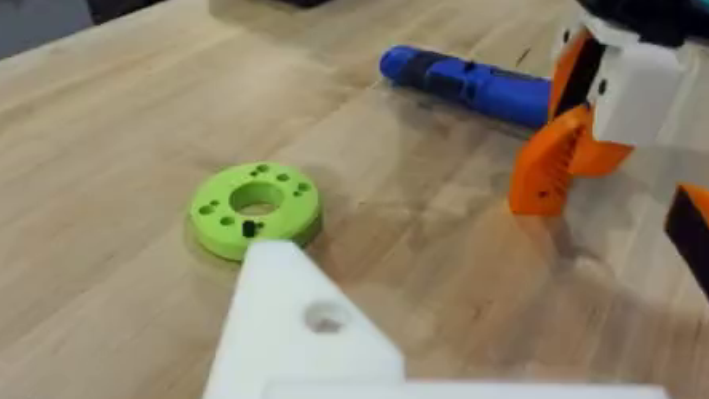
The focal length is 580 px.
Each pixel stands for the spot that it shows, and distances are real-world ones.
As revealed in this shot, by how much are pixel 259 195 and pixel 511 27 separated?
0.440m

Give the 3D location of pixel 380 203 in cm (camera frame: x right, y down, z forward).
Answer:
(2.1, 0.3, 44.3)

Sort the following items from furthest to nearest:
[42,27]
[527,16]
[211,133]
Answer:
[42,27] > [527,16] > [211,133]

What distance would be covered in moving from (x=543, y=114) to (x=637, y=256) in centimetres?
15.5

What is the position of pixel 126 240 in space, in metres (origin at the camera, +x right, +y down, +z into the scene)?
(-0.152, 0.027, 0.408)

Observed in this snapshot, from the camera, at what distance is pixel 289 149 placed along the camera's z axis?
0.494m

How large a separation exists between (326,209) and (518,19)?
44.7 cm

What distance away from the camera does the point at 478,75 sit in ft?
1.725

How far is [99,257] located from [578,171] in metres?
0.313

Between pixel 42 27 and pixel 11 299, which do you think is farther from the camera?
pixel 42 27

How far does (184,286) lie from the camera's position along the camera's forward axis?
37.7 centimetres

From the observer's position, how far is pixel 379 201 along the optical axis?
1.460 ft

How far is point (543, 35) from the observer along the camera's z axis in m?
0.696

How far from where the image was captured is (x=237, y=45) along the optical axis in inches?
25.34

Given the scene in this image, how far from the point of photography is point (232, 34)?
2.180 feet

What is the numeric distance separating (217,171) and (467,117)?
23.4 centimetres

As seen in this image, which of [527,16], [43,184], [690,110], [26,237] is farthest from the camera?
[527,16]

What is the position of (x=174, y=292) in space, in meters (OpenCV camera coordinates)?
(-0.110, 0.057, 0.372)

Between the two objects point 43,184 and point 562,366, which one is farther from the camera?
point 43,184

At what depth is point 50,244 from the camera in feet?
1.320

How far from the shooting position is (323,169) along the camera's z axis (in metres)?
0.473

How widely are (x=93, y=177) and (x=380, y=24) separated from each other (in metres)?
0.387

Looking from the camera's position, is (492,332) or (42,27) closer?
(492,332)
